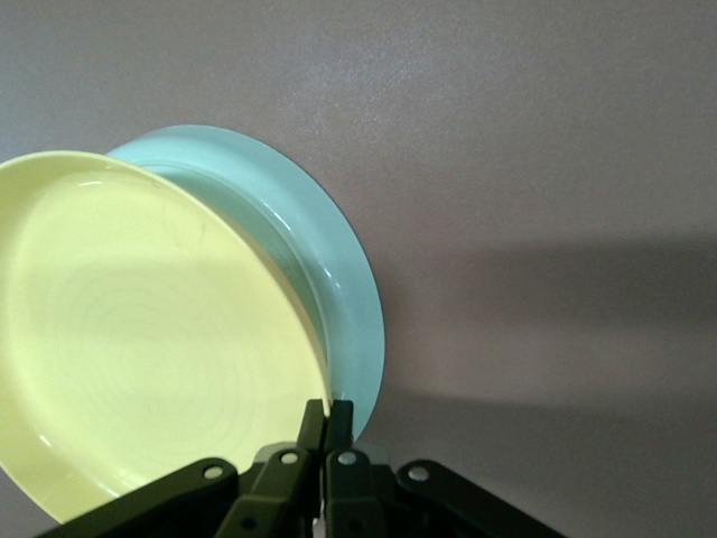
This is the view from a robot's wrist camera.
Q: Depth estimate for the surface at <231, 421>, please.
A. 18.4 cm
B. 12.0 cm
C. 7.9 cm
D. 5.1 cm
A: A. 18.4 cm
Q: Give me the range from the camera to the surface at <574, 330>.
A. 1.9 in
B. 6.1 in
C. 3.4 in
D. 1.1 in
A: B. 6.1 in
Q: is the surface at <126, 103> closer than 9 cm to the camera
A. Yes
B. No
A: B. No
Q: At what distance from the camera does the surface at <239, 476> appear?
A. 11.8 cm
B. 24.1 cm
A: A. 11.8 cm
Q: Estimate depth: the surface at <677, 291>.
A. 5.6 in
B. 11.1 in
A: A. 5.6 in
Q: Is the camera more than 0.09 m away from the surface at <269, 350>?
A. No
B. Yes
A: B. Yes
